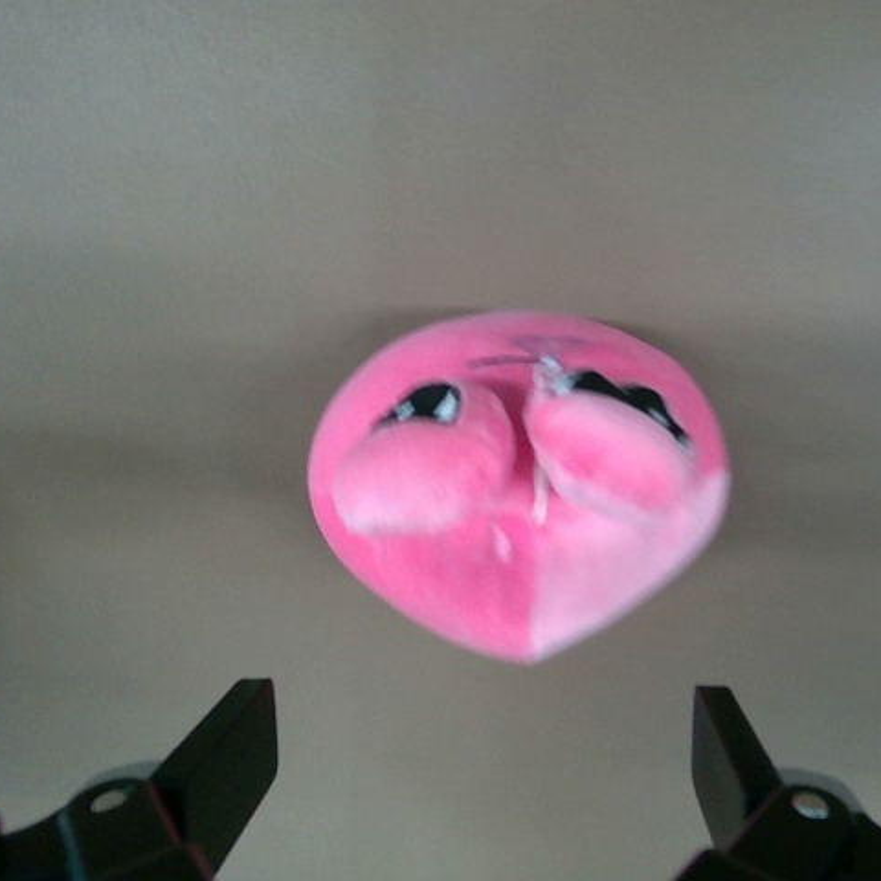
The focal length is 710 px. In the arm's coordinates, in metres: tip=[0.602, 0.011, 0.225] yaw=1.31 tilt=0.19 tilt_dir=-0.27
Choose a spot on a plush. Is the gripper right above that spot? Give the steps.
Plush: at (557, 514)
Where the gripper would land: (505, 535)
Gap right in the image ≈ 0.017 m
Gap up in the image ≈ 0.009 m
Image right, in the arm's axes = (cos(yaw), sin(yaw)) = (cos(1.31), sin(1.31)) = (0.258, 0.966)
Image up, in the arm's axes = (-sin(yaw), cos(yaw)) = (-0.966, 0.258)
Move = gap right × image right + gap up × image up = 0.017 × (0.258, 0.966) + 0.009 × (-0.966, 0.258) = (-0.004, 0.019) m
Goal = tip + move = (0.602, 0.011) + (-0.004, 0.019) = (0.598, 0.030) m
Distance to move = √((-0.004)² + 0.019²) = 0.019 m
Lined up (within 0.02 m)? 0.019 < 0.02, so yes
